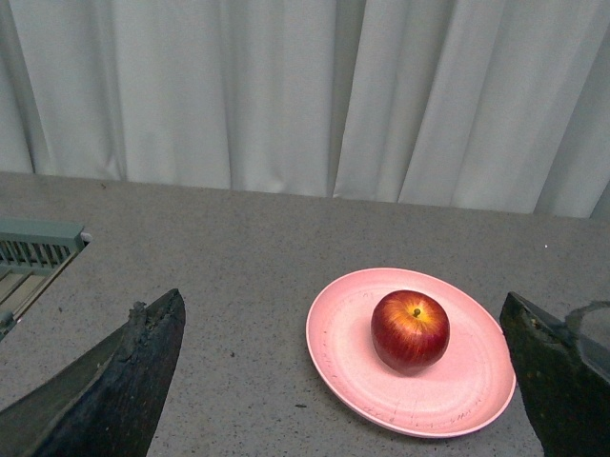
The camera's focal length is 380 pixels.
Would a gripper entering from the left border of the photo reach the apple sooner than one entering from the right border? no
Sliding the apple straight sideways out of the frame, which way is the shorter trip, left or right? right
